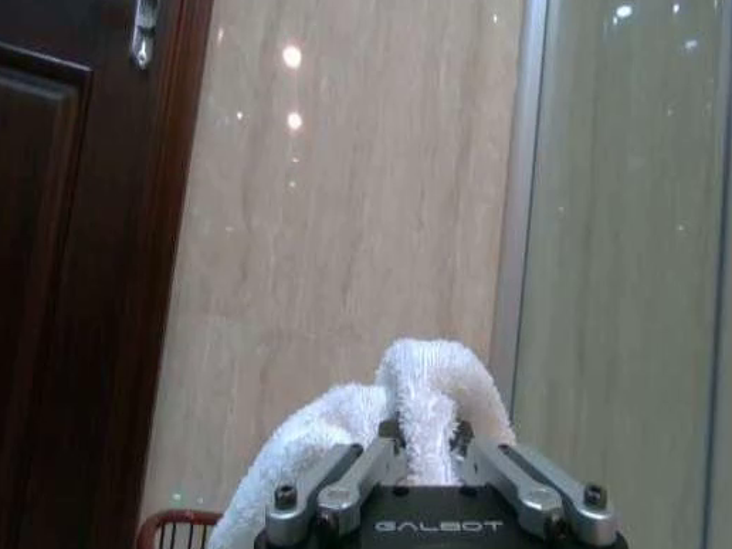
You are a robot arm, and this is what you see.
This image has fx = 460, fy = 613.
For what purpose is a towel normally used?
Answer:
Drying or wiping things
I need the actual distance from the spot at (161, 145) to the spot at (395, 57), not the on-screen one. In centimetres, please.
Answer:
37.5
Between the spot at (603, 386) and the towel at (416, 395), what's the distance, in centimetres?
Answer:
41.8
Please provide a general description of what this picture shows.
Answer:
A robotic gripper holds a white cloth in front of a glossy beige wall, with a dark wooden door on the left and a glass panel on the right.
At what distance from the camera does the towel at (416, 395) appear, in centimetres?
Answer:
18.6
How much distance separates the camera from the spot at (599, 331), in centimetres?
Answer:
53.4
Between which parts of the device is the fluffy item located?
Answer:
Between the gripper's jaws
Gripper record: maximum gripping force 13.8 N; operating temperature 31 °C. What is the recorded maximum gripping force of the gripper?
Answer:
The recorded maximum gripping force of the gripper is 13.8 N.
